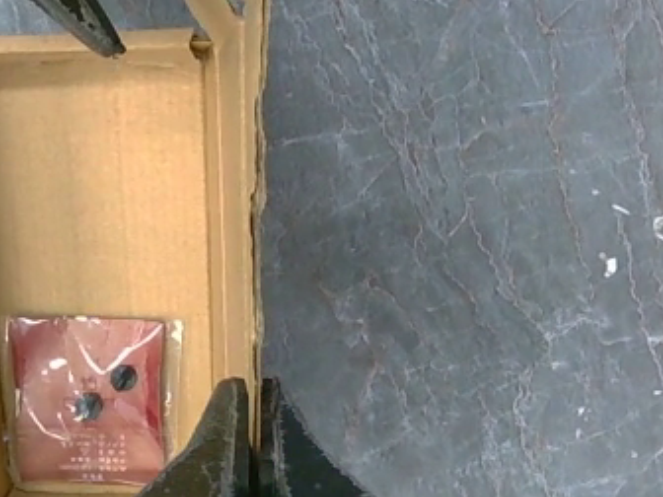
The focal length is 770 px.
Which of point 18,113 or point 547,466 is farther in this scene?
point 547,466

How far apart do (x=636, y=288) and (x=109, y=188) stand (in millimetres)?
212

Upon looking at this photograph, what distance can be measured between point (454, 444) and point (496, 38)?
0.166m

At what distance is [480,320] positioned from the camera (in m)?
0.318

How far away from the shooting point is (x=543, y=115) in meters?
0.298

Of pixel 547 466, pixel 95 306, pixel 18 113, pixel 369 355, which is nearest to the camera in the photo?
pixel 18 113

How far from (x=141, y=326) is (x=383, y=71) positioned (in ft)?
0.438

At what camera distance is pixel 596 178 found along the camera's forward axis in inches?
12.10

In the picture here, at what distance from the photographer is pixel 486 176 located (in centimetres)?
30.2

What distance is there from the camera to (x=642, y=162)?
30.8cm

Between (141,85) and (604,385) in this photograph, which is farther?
(604,385)

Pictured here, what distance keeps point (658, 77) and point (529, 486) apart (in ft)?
0.578

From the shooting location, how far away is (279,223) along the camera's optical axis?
29.8 cm

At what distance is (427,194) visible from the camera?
0.302m

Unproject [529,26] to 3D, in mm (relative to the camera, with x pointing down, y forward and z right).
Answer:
(-79, 289, 70)

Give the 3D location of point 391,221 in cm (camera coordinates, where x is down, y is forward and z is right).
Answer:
(-1.0, 30.3, 2.3)

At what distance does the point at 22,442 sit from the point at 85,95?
141 millimetres

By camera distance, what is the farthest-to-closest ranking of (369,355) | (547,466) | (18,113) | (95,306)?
(547,466), (369,355), (95,306), (18,113)

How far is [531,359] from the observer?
0.326 m

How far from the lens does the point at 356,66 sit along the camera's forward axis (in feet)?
0.938

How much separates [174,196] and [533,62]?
0.460 ft

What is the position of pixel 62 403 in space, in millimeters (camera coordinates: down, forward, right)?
(62, 297, -108)

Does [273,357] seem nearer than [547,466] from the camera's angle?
Yes
